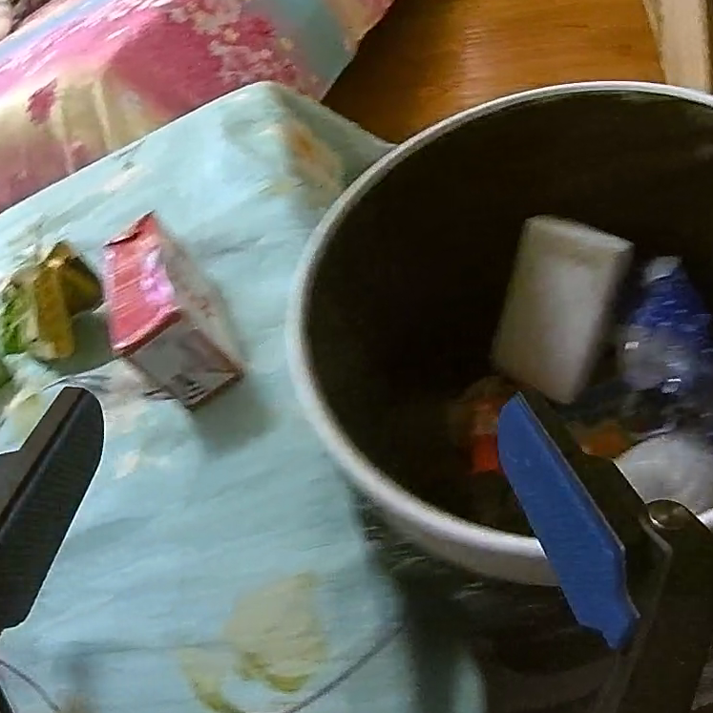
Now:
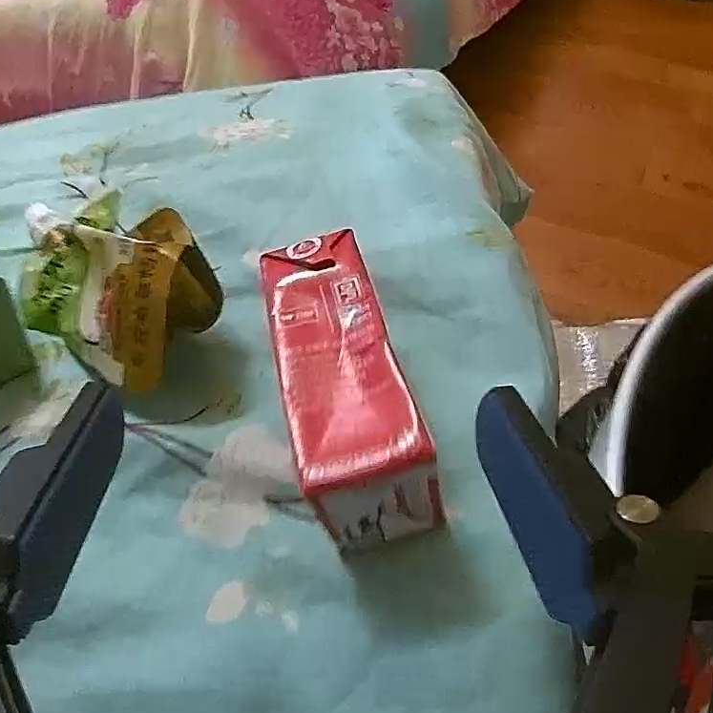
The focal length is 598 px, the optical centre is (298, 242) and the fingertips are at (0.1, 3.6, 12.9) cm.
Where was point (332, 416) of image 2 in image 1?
[134, 314]
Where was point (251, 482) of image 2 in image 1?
[135, 387]
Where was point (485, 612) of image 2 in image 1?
[271, 422]
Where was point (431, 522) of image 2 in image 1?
[230, 372]
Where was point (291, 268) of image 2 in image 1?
[120, 246]
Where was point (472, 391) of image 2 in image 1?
[265, 292]
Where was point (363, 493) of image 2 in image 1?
[154, 349]
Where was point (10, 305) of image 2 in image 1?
out of view
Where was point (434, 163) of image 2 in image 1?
[245, 153]
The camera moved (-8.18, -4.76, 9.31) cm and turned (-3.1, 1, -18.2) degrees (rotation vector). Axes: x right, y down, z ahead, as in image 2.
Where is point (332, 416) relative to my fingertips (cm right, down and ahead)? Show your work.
Match in image 1: (134, 314)
Lens distortion: small
With the camera's turn undone = (134, 314) rotated by (3.1, -1, 18.2) degrees = (114, 226)
Disparity in x = 114 - 332 = -218 px
Pixels from centre = 114 - 298 = -184 px
Depth = (focal length · move right - pixels from centre · move ahead) / disparity = (598 · (-8.18) - (-184) · 9.31) / (-218) = (-4891.64 - (-1713.04)) / (-218) = -3178.6 / (-218) = 14.6 cm
Right of the camera ≈ 0.9 cm
Down from the camera ≈ 4.4 cm
From the fingertips = (right, down, depth) - fingertips = (0.9, 4.4, 14.6) - (0.1, 3.6, 12.9) = (0.8, 0.8, 1.7) cm
Is that point where the fingertips would close? maybe
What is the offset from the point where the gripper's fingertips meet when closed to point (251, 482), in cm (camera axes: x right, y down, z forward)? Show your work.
Match in image 1: (135, 387)
Lens distortion: noticeable, but triangulation still works here
With the camera's turn undone = (135, 387) rotated by (3.1, -1, 18.2) degrees = (93, 295)
Disparity in y = 295 - 482 = -187 px
Pixels from centre = 295 - 242 = 53 px
Depth = (focal length · move down - pixels from centre · move ahead) / disparity = (598 · (-4.76) - 53 · 9.31) / (-187) = (-2846.48 - 493.43) / (-187) = -3339.91 / (-187) = 17.9 cm
Right of the camera ≈ -1.5 cm
Down from the camera ≈ 7.6 cm
From the fingertips = (right, down, depth) - fingertips = (-1.5, 7.6, 17.9) - (0.1, 3.6, 12.9) = (-1.6, 4.0, 5.0) cm
Is that point where the fingertips would close? no
